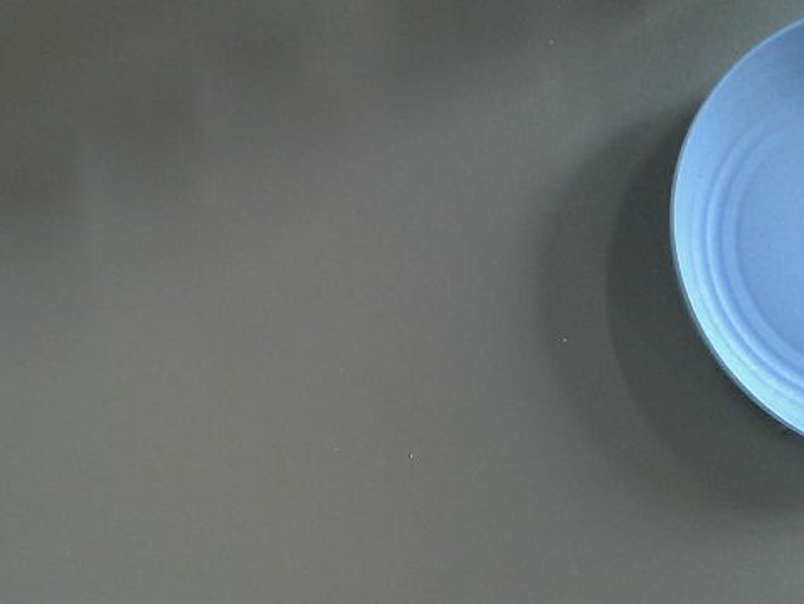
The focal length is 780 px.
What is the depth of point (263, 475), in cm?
38.6
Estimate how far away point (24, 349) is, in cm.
39.2
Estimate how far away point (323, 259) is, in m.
0.394
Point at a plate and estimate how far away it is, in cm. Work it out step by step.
Position in the image: (757, 167)
Edge pixels: (754, 49), (754, 399)
Apparent size = 399 - 49 = 350 px
Actual size ≈ 17.1 cm
Depth = focal length × actual size / apparent size = 780 × 17.1 / 350 = 38.1 cm
